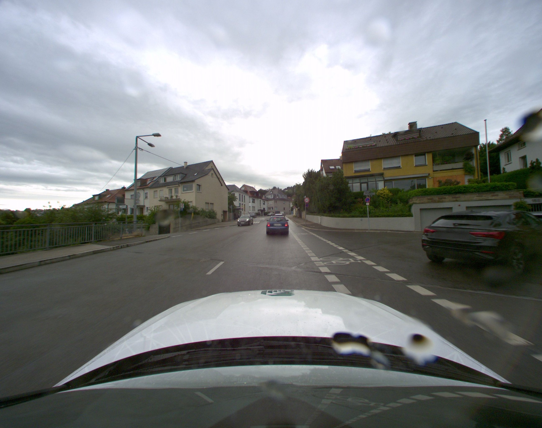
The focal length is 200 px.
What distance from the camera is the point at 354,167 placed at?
25.9m

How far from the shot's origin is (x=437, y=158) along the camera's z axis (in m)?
22.3

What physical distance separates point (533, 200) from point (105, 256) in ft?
90.0

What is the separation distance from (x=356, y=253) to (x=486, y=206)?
1682cm

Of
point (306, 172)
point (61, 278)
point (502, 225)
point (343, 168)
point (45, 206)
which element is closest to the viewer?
point (502, 225)

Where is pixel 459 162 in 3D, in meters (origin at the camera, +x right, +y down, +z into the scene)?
(19.84, -5.34, 21.80)

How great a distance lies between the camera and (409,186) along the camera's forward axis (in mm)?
27342

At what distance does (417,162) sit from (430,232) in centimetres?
2232

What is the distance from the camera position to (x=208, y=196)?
35740 mm

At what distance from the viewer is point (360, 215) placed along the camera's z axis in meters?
20.3

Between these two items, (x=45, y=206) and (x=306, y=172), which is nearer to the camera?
(x=45, y=206)

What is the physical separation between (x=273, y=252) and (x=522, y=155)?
36.4 meters

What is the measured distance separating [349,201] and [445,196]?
25.8 feet

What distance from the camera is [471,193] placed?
16654 millimetres

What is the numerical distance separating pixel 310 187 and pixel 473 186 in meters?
18.0

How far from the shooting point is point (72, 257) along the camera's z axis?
8299 mm

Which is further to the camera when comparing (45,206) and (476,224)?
(45,206)

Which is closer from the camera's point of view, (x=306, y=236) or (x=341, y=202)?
(x=306, y=236)

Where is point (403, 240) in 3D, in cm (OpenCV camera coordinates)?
(690, 146, 1090)

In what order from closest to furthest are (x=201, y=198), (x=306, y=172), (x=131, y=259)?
(x=131, y=259) < (x=201, y=198) < (x=306, y=172)

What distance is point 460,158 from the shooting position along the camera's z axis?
23675 millimetres

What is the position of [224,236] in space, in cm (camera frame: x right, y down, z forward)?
(-371, 173, 1509)

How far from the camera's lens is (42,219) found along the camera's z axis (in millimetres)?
17014
